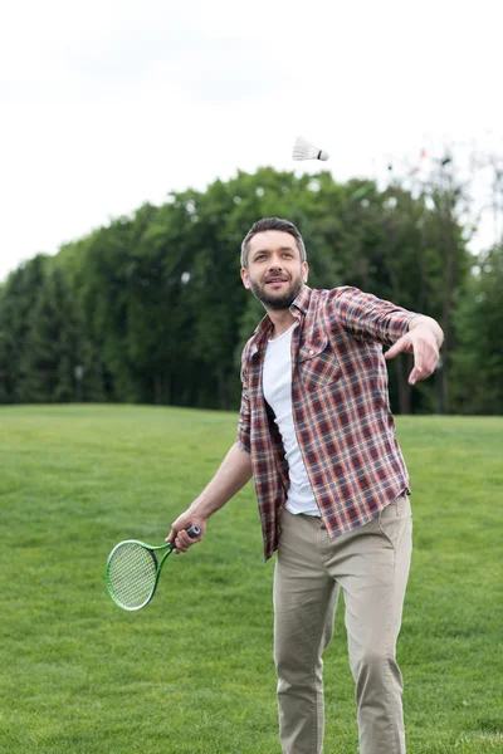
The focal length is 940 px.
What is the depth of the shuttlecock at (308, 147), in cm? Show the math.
Edges: (291, 153), (329, 154)
Real size ≈ 20.9 cm
Size in the image = √((329 - 291)² + (154 - 153)²) = 38 px
Distance from the camera = focal length × real size / size in the image = 940 × 20.9 / 38 = 517.0 cm
